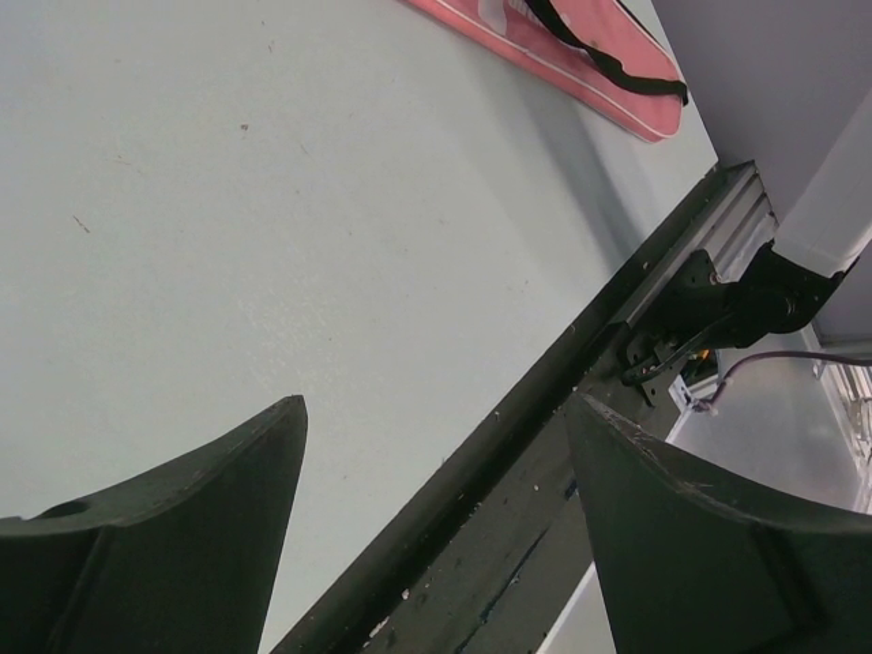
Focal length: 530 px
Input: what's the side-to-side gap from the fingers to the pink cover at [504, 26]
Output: Probably 56 millimetres to the right.
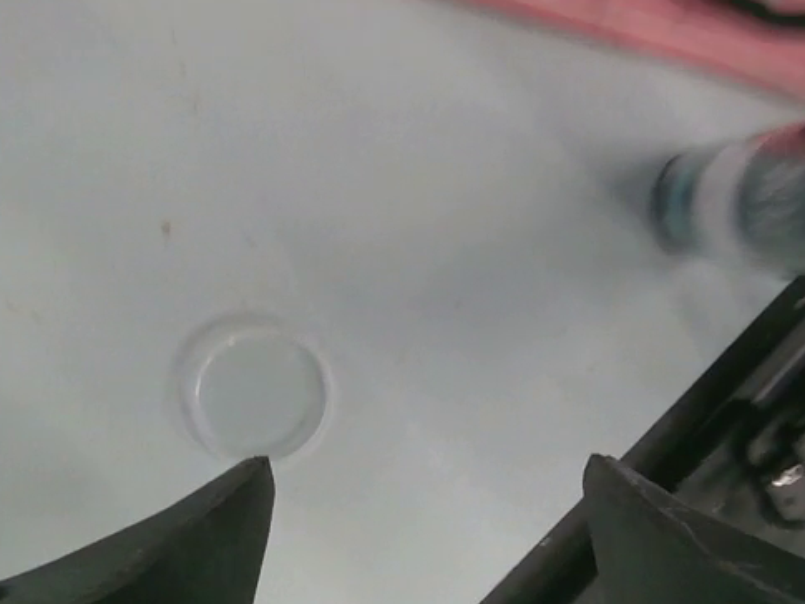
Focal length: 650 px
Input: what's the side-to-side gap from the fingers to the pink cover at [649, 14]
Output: Probably 126 millimetres to the right.
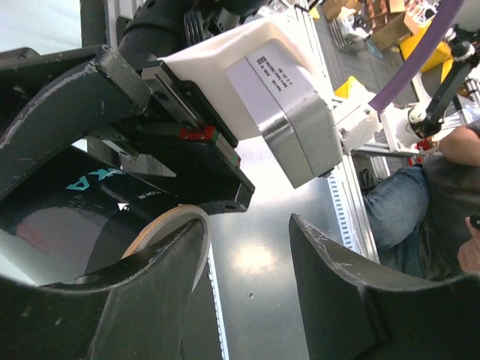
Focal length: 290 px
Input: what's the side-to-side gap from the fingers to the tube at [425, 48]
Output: Probably 76 millimetres to the right.
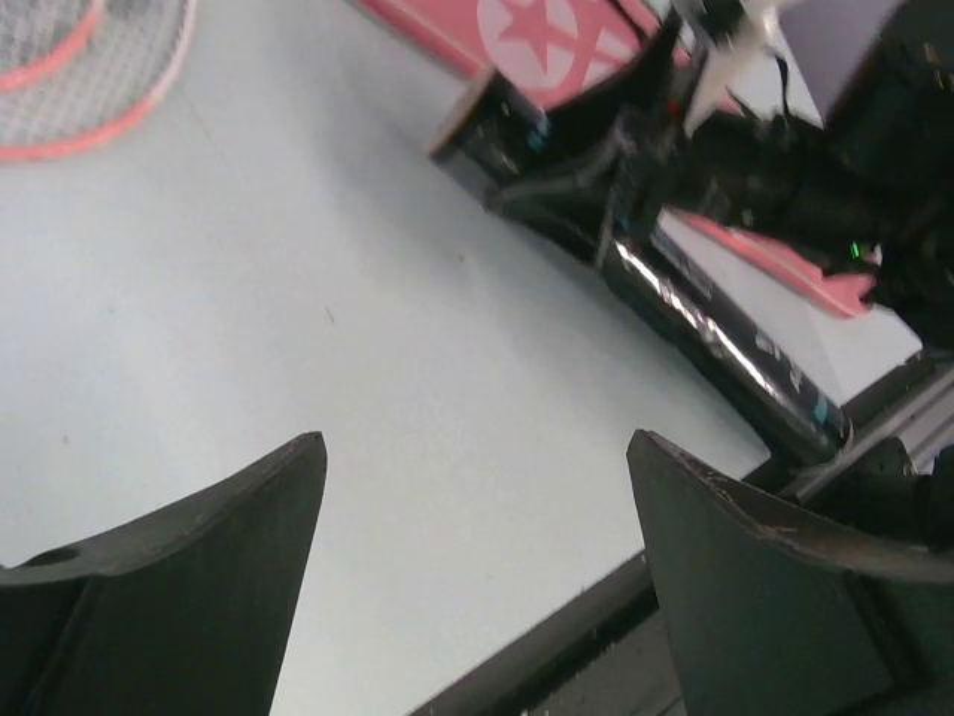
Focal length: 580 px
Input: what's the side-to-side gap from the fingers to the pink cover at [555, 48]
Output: Probably 63 millimetres to the right.
